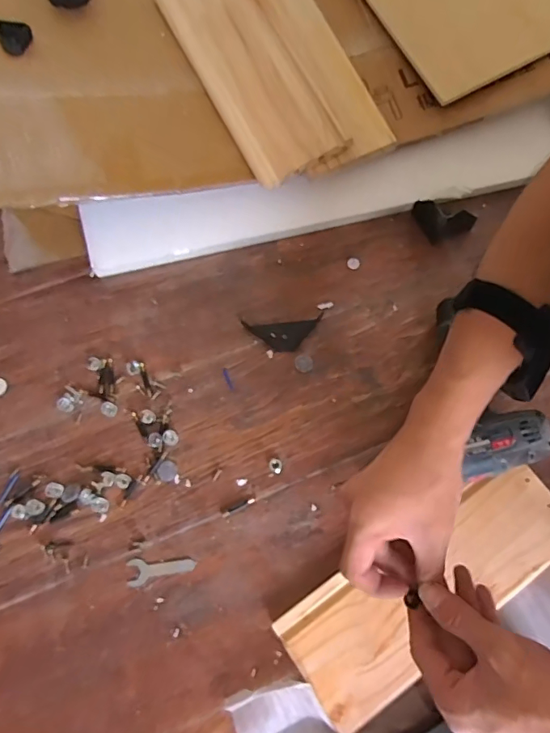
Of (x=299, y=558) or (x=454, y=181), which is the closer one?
(x=299, y=558)

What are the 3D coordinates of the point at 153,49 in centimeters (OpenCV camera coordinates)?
(-13.7, -36.3, 59.8)

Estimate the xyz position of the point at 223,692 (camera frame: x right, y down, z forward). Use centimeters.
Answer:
(-4.5, 29.8, 42.5)

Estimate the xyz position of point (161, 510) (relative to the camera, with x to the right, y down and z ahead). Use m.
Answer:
(-0.114, 0.148, 0.495)

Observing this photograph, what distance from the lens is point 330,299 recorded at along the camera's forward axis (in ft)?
1.869

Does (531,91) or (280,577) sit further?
(531,91)

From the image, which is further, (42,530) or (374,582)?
(42,530)

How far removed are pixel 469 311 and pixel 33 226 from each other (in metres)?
0.518

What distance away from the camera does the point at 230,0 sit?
0.592 meters

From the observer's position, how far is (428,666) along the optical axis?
31.2 cm

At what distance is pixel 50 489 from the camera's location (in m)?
0.502

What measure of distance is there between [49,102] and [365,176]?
34.6 centimetres

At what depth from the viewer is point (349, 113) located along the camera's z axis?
22.14 inches

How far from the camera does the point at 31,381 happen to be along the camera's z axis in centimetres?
55.2

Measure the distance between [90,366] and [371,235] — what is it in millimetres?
365

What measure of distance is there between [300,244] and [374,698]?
1.603 feet

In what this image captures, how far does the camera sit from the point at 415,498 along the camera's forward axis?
32.4cm

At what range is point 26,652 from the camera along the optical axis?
45.0 centimetres

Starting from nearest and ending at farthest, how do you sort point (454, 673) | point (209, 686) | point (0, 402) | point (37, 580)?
point (454, 673) → point (209, 686) → point (37, 580) → point (0, 402)

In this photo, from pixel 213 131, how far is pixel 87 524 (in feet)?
1.463

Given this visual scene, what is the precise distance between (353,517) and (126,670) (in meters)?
0.282

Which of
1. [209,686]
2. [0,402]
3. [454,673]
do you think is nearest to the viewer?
[454,673]

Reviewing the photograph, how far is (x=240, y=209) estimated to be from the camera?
1.887ft
